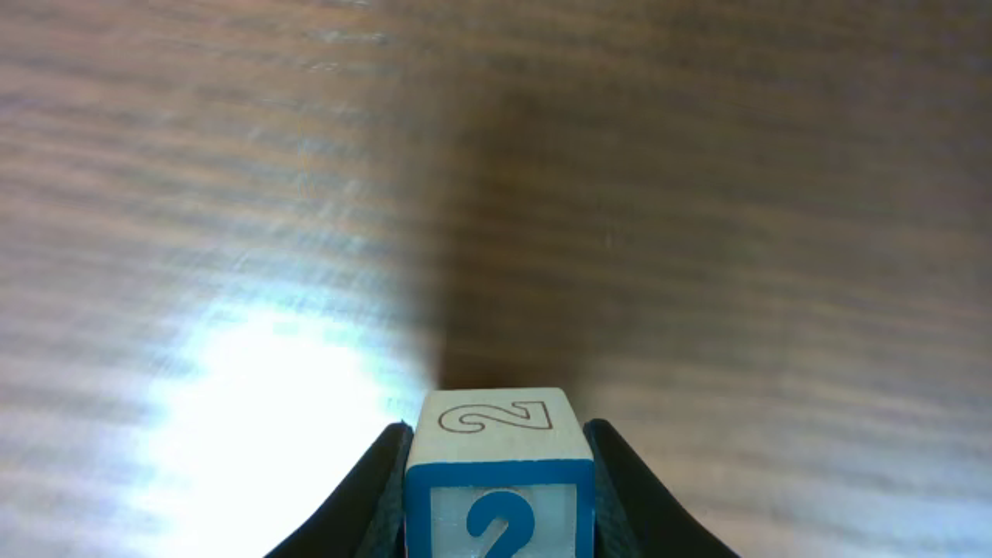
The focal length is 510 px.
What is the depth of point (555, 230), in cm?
10.8
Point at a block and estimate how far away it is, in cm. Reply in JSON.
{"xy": [498, 487], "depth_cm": 7.6}
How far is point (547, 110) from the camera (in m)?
0.102
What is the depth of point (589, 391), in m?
0.117
